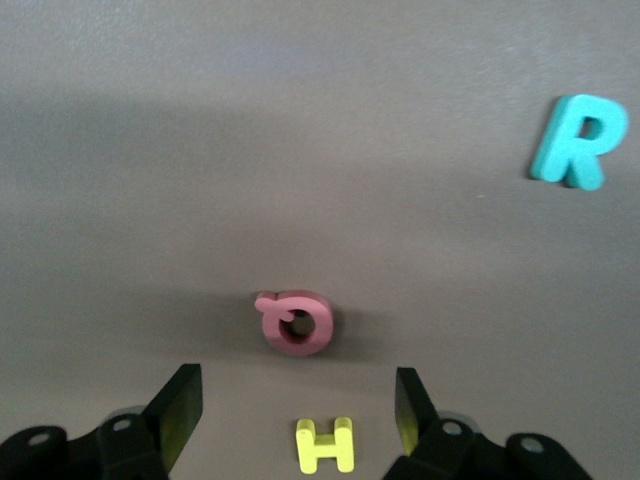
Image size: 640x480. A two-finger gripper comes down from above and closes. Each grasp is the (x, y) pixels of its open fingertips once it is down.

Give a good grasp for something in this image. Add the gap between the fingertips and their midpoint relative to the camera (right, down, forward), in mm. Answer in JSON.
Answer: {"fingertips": [[261, 354], [335, 281]], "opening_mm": 54, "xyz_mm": [-12, 36, 184]}

